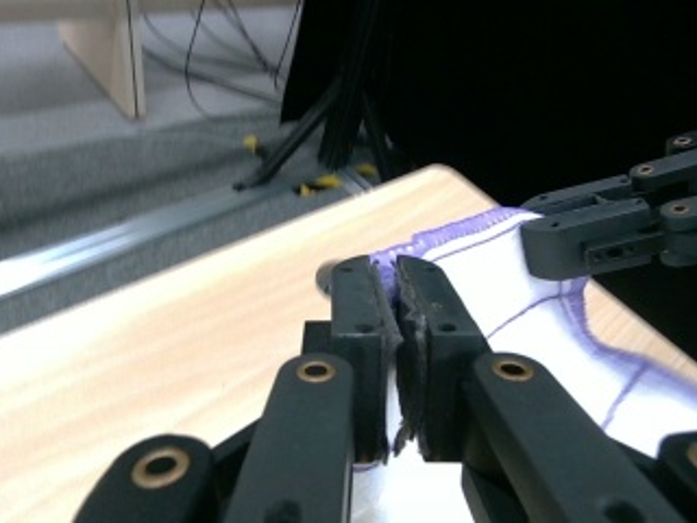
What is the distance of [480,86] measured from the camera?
1.144 metres

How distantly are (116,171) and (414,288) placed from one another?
1473 mm

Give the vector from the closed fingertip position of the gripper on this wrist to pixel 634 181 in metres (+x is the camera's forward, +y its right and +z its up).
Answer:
(0.055, 0.093, 0.036)

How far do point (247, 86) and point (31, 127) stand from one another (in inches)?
30.28

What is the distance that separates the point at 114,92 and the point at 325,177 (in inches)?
30.19

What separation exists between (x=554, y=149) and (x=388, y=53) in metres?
0.538

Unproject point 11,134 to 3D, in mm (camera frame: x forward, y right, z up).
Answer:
(1353, -974, 369)

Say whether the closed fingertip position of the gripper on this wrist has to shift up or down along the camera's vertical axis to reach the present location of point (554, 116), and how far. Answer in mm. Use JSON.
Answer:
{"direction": "up", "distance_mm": 328}

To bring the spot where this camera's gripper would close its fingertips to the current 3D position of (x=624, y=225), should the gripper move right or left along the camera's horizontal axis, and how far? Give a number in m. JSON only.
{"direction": "right", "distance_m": 0.082}

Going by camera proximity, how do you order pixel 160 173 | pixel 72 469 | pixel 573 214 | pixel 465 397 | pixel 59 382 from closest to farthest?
pixel 465 397 → pixel 573 214 → pixel 72 469 → pixel 59 382 → pixel 160 173

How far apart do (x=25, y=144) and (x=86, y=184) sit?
236mm

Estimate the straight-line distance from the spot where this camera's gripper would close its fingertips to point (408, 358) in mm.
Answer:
32

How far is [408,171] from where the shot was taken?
145.9cm

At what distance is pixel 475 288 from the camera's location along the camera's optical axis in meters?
0.162

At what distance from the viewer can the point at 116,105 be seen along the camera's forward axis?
156.4cm

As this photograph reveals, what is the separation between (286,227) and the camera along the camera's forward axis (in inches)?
18.02

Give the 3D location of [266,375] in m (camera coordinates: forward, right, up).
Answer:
(0.349, -0.060, -0.084)

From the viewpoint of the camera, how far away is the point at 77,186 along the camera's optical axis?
128.5 cm

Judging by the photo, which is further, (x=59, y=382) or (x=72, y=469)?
(x=59, y=382)

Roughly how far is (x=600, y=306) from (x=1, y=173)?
4.703 ft

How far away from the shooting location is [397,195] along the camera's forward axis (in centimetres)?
53.8

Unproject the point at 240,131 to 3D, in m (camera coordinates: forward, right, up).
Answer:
(1.633, -0.373, 0.449)

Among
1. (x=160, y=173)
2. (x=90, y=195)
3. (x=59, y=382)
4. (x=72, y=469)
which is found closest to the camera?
(x=72, y=469)

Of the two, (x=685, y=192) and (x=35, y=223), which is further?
(x=35, y=223)

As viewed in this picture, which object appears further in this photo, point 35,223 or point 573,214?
point 35,223

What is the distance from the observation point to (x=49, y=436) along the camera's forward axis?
28.5 cm

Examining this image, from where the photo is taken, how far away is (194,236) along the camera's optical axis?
127.2cm
